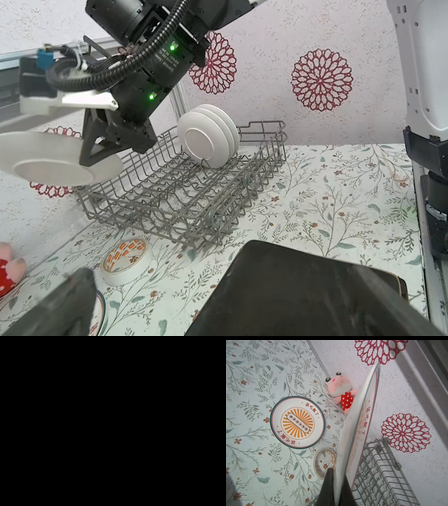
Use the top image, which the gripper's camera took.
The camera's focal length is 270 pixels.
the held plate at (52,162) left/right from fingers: Left: 223 mm
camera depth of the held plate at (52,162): 351 mm
